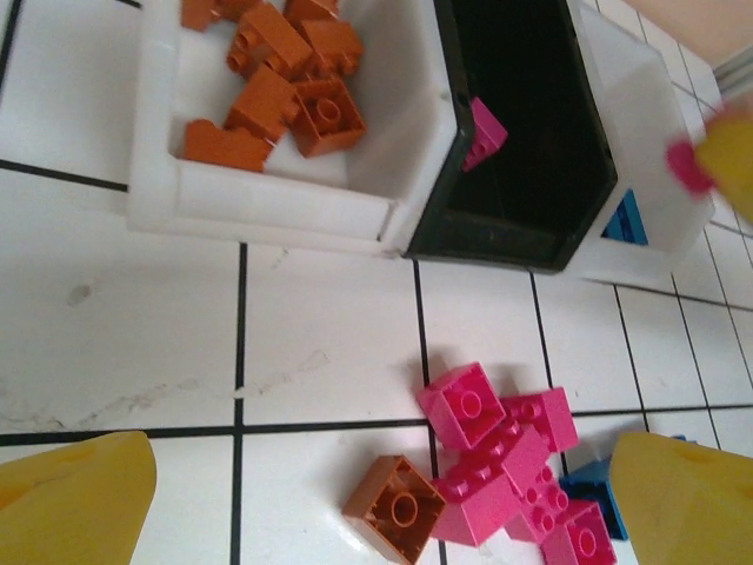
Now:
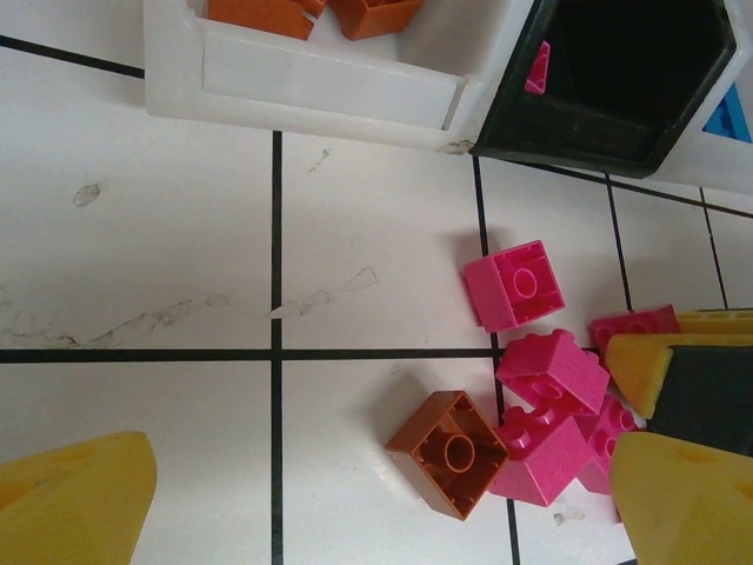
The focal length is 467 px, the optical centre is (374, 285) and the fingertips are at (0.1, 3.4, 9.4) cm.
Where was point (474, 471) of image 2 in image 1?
[418, 522]
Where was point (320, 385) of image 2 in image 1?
[277, 455]
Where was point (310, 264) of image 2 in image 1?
[269, 349]
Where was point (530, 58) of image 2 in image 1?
[449, 187]
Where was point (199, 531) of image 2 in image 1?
out of view
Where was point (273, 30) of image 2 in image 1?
[237, 164]
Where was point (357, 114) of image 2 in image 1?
[308, 231]
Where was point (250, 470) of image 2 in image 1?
[211, 534]
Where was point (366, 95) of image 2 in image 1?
[315, 216]
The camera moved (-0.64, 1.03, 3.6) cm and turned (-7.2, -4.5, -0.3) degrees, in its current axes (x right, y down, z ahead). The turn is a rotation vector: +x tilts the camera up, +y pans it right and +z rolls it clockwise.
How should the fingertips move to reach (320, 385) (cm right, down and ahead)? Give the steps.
Same point in image 1: (277, 455)
Lens distortion: small
With the camera's turn undone = (277, 455) rotated by (7.2, 4.5, 0.3) degrees = (317, 389)
Disparity in y = 389 − 385 = 4 px, too small to triangulate
Depth ≈ 17.0 cm
Right of the camera = (x − centre x) × depth / focal length = (320 − 374) × 17.0 / 467 = -2.0 cm
Down from the camera = (y − centre y) × depth / focal length = (385 − 285) × 17.0 / 467 = 3.6 cm
Offset = (right, down, depth) − fingertips = (-2.0, 3.6, 17.0) − (0.1, 3.4, 9.4) = (-2.1, 0.2, 7.6) cm
Would the fingertips close on that exact spot? no
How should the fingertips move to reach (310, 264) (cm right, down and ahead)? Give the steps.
Same point in image 1: (269, 349)
Lens distortion: small
With the camera's turn undone = (269, 349) rotated by (7.2, 4.5, 0.3) degrees = (308, 289)
Disparity in y = 289 − 264 = 25 px
Pixels from centre = 289 − 285 = 4 px
Depth = (focal length × move down − pixels from centre × move ahead) / disparity = (467 × 1.03 − 4 × 3.6) / 25 = (481.01 − 14.4) / 25 = 466.61 / 25 = 18.7 cm
Right of the camera = (x − centre x) × depth / focal length = (310 − 374) × 18.7 / 467 = -2.6 cm
Down from the camera = (y − centre y) × depth / focal length = (264 − 285) × 18.7 / 467 = -0.8 cm
Offset = (right, down, depth) − fingertips = (-2.6, -0.8, 18.7) − (0.1, 3.4, 9.4) = (-2.7, -4.2, 9.3) cm
Would the fingertips close on that exact spot? no
